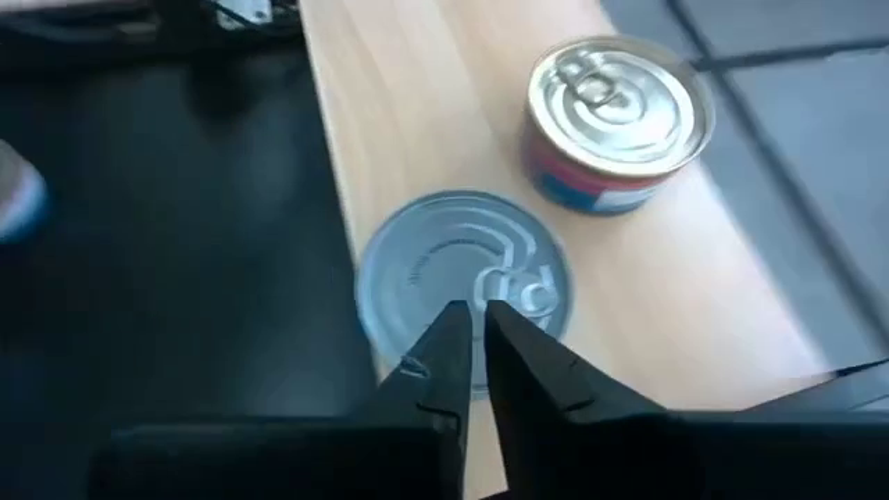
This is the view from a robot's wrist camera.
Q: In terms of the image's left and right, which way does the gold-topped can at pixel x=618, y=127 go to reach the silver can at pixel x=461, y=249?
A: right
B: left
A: B
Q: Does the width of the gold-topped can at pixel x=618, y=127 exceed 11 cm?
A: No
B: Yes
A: A
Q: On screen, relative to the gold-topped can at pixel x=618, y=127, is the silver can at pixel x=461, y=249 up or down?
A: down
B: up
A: A
